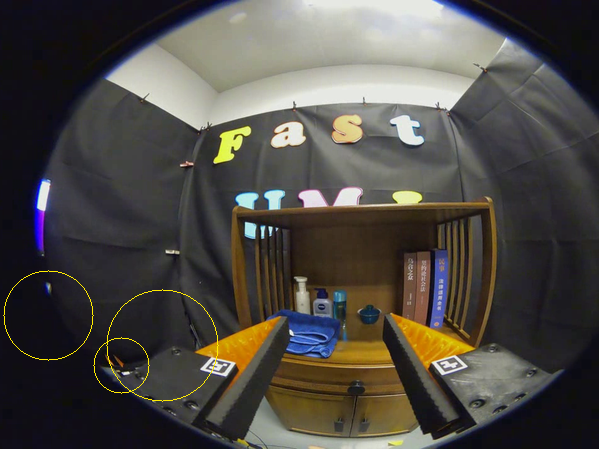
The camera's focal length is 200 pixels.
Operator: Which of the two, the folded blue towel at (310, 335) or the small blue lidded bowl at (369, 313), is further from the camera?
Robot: the small blue lidded bowl
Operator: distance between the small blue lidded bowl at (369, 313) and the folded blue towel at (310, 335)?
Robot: 22.6 cm
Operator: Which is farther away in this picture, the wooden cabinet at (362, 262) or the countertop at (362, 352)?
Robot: the wooden cabinet
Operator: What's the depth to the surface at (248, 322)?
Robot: 42.9 cm
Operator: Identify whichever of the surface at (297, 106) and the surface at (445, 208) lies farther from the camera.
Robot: the surface at (297, 106)
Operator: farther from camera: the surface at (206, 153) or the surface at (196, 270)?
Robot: the surface at (206, 153)
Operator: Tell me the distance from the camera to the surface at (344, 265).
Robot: 71.0 cm
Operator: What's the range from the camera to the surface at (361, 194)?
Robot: 108.7 cm
